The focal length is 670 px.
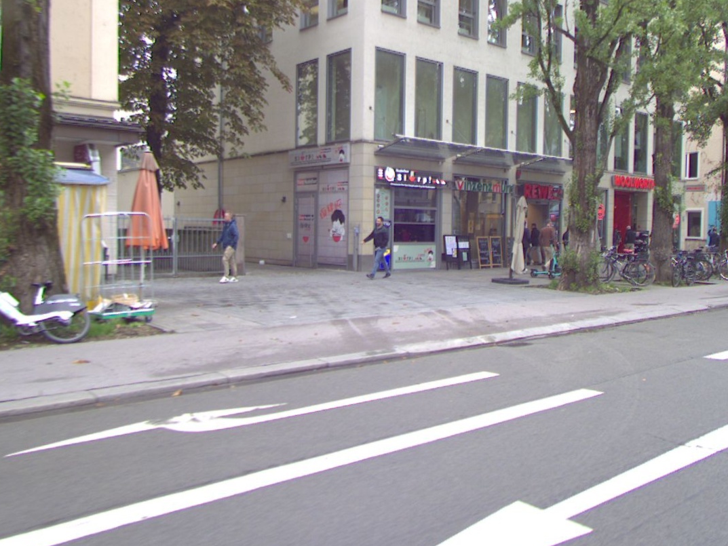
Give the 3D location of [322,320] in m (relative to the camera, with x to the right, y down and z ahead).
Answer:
(-0.66, 0.73, 10.86)

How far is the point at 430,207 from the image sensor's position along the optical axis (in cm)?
2404

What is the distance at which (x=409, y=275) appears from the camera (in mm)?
20569

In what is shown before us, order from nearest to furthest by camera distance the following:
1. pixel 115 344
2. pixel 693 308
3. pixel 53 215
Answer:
pixel 115 344, pixel 53 215, pixel 693 308

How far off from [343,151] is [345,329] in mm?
13068

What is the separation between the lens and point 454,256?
24.4 m

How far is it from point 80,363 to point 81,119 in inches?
349

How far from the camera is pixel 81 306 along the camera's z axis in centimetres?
906

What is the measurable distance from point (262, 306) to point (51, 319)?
408 centimetres

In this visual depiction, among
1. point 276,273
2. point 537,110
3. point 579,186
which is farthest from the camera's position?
point 537,110

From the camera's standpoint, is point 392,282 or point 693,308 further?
point 392,282

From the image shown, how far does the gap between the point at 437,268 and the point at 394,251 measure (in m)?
1.89

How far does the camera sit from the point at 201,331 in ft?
31.5

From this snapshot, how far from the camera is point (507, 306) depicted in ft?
43.9

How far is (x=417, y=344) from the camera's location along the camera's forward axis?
30.8 feet

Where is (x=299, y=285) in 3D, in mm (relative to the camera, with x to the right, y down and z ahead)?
(-1573, 297, 16455)

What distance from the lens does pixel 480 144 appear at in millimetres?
23657

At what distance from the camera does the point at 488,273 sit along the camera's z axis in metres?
22.4

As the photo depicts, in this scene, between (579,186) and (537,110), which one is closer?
(579,186)

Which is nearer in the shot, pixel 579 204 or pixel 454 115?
pixel 579 204

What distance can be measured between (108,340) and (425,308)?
6058 mm

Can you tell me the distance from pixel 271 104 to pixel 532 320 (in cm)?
1720

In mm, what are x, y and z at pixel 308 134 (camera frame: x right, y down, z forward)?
(-2076, -5011, 25156)
